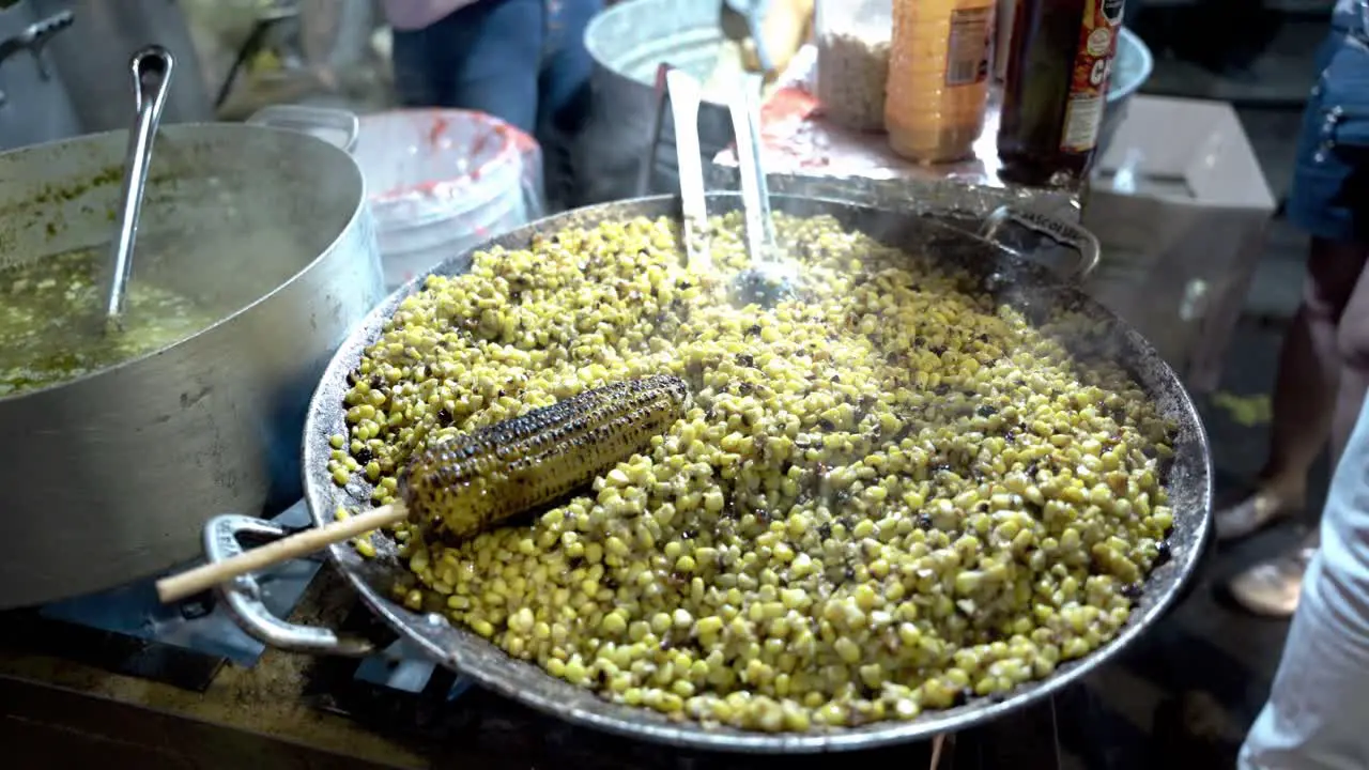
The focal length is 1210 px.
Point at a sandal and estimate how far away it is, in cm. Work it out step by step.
Location: (1275, 581)
Edge pixels: (1245, 607), (1320, 542)
Size in the image = √((1320 − 1245)² + (607 − 542)²) = 99 px
Physical size ≈ 11.7 cm
Distance from the camera = focal length × physical size / size in the image = 1210 × 11.7 / 99 = 143.0 cm
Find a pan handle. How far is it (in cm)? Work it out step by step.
Location: (250, 595)
Edge pixels: (205, 526), (348, 657)
Size in the image = √((348 − 205)² + (657 − 526)²) = 194 px
Physical size ≈ 10.4 cm
Distance from the camera = focal length × physical size / size in the image = 1210 × 10.4 / 194 = 64.9 cm
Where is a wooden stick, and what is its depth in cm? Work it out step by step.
Location: (278, 552)
Edge pixels: (157, 594), (404, 508)
Size in the image = √((404 − 157)² + (594 − 508)²) = 262 px
Physical size ≈ 13.7 cm
Distance from the camera = focal length × physical size / size in the image = 1210 × 13.7 / 262 = 63.3 cm
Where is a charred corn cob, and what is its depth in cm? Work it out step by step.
Location: (537, 455)
Edge pixels: (409, 507), (688, 393)
Size in the image = √((688 − 409)² + (507 − 393)²) = 301 px
Physical size ≈ 18.2 cm
Distance from the camera = focal length × physical size / size in the image = 1210 × 18.2 / 301 = 73.2 cm
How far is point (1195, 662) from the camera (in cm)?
136.8
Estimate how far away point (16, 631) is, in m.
0.81
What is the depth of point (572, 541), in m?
0.72
